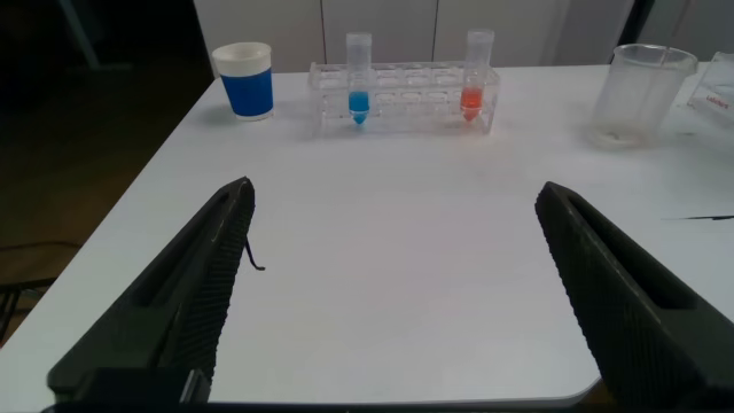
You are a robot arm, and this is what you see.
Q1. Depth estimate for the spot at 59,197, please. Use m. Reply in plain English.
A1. The estimated depth of the spot at 59,197 from the camera is 1.692 meters.

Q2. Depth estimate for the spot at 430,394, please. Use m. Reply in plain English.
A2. The estimated depth of the spot at 430,394 from the camera is 0.238 meters.

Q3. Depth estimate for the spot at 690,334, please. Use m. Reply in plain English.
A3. The estimated depth of the spot at 690,334 from the camera is 0.065 meters.

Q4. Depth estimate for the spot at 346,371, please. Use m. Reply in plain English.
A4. The estimated depth of the spot at 346,371 from the camera is 0.251 meters.

